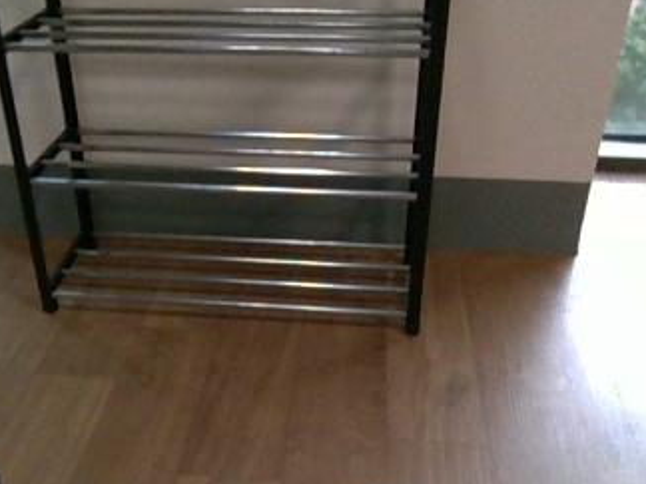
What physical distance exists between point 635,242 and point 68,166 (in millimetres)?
921

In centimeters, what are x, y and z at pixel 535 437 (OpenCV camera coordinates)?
(23.0, 21.3, 86.3)

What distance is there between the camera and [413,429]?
0.87 metres

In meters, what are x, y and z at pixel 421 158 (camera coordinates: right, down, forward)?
(0.119, -0.101, 0.999)

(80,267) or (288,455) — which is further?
(80,267)

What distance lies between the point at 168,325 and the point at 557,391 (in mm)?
500

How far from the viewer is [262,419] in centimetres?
88.1

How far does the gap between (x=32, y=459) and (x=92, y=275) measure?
37.8 cm

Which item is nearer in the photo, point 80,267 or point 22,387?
point 22,387

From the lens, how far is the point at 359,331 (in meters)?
1.05

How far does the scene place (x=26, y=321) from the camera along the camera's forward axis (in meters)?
1.06

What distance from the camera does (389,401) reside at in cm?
91.7

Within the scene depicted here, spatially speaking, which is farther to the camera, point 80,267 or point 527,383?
point 80,267

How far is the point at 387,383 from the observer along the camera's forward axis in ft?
3.11

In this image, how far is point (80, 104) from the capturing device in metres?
1.25

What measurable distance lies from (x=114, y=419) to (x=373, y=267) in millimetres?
499

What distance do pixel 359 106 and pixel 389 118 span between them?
4.9 cm

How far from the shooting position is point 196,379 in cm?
94.8

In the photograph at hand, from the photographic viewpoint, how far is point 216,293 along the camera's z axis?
1.14m

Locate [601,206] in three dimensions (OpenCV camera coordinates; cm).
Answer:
(48.8, -6.0, 144.4)

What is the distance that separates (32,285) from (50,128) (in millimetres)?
288
